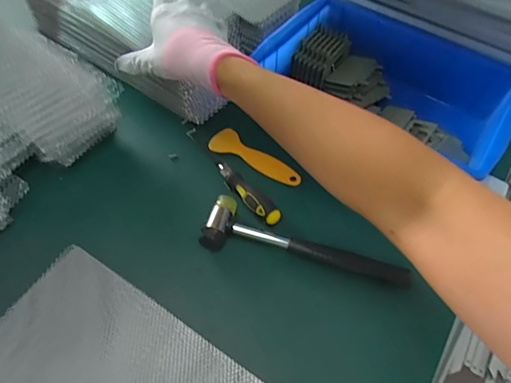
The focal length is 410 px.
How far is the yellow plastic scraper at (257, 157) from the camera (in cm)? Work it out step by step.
Edges: (211, 137), (301, 178)
Real size across the view ≈ 12.4 cm
Size in pixels = sqrt((301 - 211)^2 + (178 - 137)^2) = 99 px
Distance from the camera = focal length * real size / size in pixels = 410 * 12.4 / 99 = 51.4 cm
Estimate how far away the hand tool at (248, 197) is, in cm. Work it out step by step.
Edges: (215, 164), (280, 219)
Real size across the view ≈ 9.8 cm
Size in pixels = sqrt((280 - 215)^2 + (219 - 164)^2) = 85 px
Distance from the camera = focal length * real size / size in pixels = 410 * 9.8 / 85 = 47.3 cm
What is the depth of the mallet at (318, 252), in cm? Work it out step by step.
Edges: (212, 206), (406, 287)
Real size across the view ≈ 22.2 cm
Size in pixels = sqrt((406 - 212)^2 + (287 - 206)^2) = 210 px
Distance from the camera = focal length * real size / size in pixels = 410 * 22.2 / 210 = 43.3 cm
